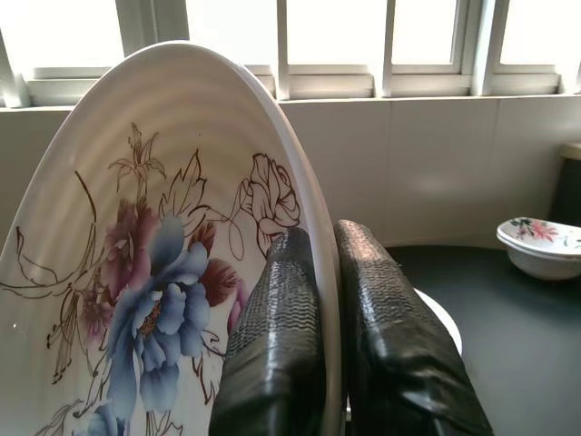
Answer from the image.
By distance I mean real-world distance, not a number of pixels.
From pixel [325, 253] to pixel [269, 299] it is 0.6 in.
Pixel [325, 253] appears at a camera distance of 2.8 in.
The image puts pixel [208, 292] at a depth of 5.2 in.
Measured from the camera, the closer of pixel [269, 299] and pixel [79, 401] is pixel [269, 299].
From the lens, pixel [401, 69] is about 24.2 in away.
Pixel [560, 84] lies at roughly 27.1 in from the camera.
